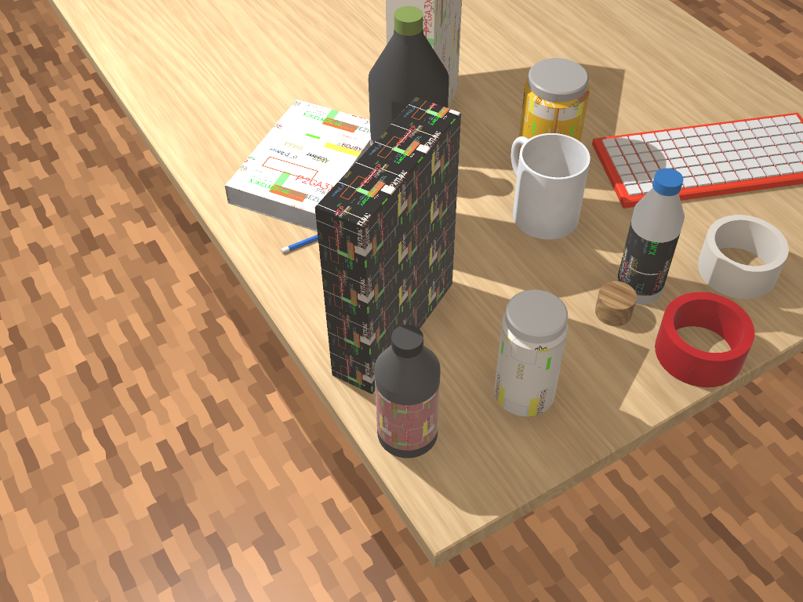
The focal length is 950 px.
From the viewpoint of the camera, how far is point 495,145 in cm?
132.1

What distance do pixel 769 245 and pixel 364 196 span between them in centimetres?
55.4

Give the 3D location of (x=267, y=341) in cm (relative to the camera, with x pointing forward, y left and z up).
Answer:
(199.5, 28.1, -8.4)

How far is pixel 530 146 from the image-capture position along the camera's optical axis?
1.179 meters

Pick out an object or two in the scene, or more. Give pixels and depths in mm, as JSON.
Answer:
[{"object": "box", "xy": [389, 237], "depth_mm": 915}, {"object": "mug", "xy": [548, 196], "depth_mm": 1147}]

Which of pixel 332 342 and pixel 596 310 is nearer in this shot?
pixel 332 342

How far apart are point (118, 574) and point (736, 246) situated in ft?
3.805

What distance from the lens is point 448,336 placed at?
1.100 m

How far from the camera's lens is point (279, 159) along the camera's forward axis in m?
1.255

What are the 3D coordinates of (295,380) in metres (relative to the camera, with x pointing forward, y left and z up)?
(1.928, 0.215, -0.161)

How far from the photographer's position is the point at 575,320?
111.4cm

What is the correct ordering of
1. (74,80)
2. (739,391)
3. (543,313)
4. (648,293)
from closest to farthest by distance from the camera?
(543,313) → (648,293) → (739,391) → (74,80)

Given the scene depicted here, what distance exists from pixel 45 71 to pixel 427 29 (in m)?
1.812

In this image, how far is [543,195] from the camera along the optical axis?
114.8 centimetres

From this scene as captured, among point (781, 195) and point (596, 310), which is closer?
point (596, 310)

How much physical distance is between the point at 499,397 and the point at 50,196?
1.620 metres

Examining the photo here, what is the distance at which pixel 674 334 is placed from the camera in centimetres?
103.9

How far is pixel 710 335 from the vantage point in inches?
43.25
